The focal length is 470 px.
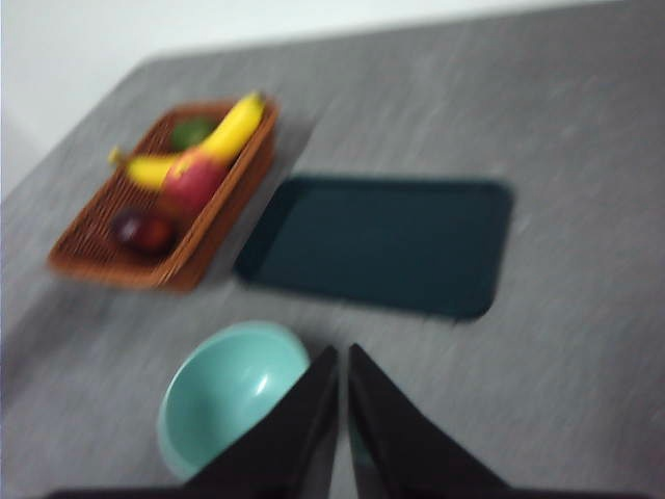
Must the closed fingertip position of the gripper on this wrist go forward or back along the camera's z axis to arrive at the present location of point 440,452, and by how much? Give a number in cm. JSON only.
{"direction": "back", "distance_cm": 5.0}

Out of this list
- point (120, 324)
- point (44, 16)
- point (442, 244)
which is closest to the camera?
point (442, 244)

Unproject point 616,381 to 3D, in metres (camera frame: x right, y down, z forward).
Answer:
(0.189, 0.091, 0.323)

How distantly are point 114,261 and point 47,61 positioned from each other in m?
0.697

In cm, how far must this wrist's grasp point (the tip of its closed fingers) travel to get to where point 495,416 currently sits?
25.3

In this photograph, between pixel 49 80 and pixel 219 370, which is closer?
pixel 219 370

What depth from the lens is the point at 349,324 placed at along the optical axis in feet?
1.375

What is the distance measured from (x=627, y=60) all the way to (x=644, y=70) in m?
0.026

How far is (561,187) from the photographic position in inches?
17.24

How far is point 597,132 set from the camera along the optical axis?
46.5cm

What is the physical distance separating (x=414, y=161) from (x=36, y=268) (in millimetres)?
511

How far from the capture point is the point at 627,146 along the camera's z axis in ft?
1.456

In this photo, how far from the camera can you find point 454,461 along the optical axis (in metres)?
0.072

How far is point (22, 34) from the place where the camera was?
0.957 meters

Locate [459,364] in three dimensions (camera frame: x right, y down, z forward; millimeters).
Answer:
(93, 91, 365)

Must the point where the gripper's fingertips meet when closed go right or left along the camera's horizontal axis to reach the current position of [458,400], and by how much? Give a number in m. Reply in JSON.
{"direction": "right", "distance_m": 0.086}

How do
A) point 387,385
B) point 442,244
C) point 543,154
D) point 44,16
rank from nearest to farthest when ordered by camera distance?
point 387,385, point 442,244, point 543,154, point 44,16

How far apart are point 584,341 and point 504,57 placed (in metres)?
0.389

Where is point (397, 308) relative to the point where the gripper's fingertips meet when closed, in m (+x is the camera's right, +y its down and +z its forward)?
(0.049, 0.023, 0.287)

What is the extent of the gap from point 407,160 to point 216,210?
216 millimetres

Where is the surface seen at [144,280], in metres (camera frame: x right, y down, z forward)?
(-0.186, 0.031, 0.448)

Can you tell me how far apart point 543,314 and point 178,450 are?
29.6cm

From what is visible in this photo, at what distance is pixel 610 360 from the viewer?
33.2cm

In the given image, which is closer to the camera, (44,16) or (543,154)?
(543,154)

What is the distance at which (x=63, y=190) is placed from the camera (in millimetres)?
734

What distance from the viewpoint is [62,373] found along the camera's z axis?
491mm

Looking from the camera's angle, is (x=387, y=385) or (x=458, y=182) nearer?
(x=387, y=385)
